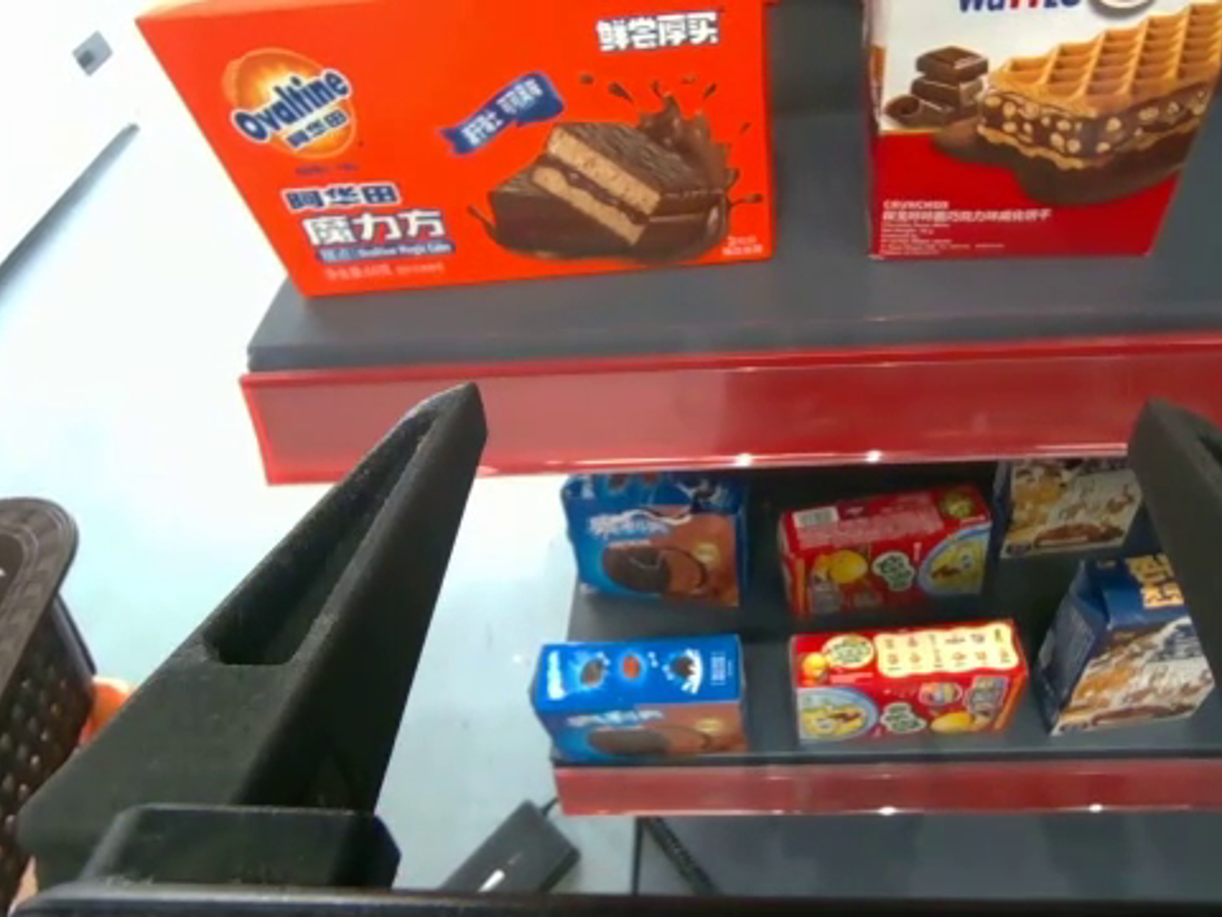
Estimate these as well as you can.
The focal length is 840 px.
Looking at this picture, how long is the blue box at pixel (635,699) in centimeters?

Around 12.8 cm.

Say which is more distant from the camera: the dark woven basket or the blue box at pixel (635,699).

The blue box.

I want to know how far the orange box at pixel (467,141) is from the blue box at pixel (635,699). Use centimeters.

Around 35.0 cm.

